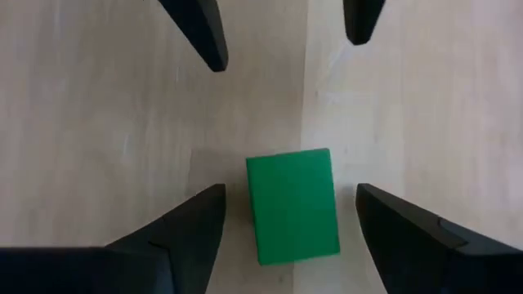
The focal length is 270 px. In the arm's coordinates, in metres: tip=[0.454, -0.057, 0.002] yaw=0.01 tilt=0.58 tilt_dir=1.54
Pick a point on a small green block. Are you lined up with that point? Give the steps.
Small green block: pixel (295, 203)
Where the gripper would land: (287, 194)
Error right in the picture ≈ 0.000 m
Error up in the picture ≈ -0.005 m
Picture right, in the arm's axes = (cos(yaw), sin(yaw)) = (cos(0.01), sin(0.01)) = (1.000, 0.010)
Picture up, in the arm's axes = (-sin(yaw), cos(yaw)) = (-0.010, 1.000)
Move = error right × picture right + error up × picture up = 0.000 × (1.000, 0.010) + (-0.005) × (-0.010, 1.000) = (0.000, -0.005) m
Target = tip + move = (0.454, -0.057) + (0.000, -0.005) = (0.454, -0.062) m
Length of the move = √(0.000² + (-0.005)²) = 0.005 m
Lined up (within 0.02 m)? 0.005 < 0.02, so yes
